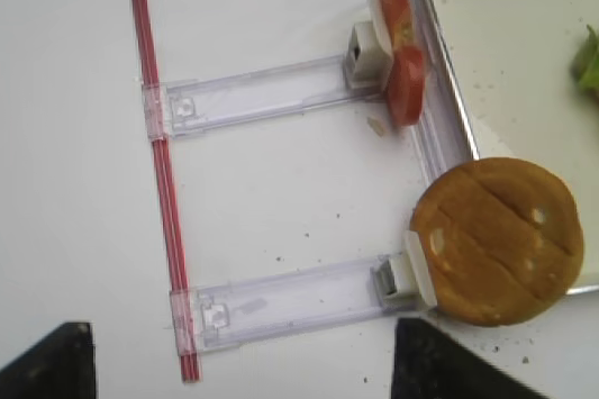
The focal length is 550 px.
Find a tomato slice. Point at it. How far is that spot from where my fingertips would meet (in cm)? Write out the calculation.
Where the fingertips would meet: at (245, 358), depth ≈ 12.1 cm
Tomato slice: at (405, 85), depth ≈ 30.1 cm
Forward = object depth − fingertip depth = 30.1 − 12.1 = 18.0 cm
Right of the fingertips ≈ 8.8 cm
Down from the fingertips ≈ -10.7 cm
Total distance = √(forward² + right² + down²) = √(18.0² + 8.8² + (-10.7)²) = 22.7 cm
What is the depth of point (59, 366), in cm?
9.9
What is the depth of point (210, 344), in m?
0.324
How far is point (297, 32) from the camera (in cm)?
37.2
